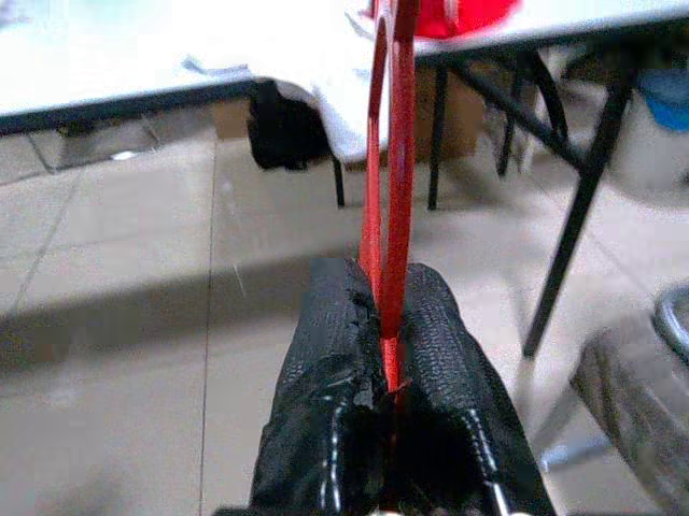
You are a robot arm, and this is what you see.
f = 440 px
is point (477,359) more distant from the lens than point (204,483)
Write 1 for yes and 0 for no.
0
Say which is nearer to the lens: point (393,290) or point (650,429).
Should be point (393,290).
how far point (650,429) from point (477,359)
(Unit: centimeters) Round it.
They're about 55 centimetres apart.
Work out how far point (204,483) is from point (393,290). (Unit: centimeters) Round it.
Close to 91 centimetres.
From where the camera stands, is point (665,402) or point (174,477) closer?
point (665,402)
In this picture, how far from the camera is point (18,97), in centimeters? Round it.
Somewhere near 43 centimetres.
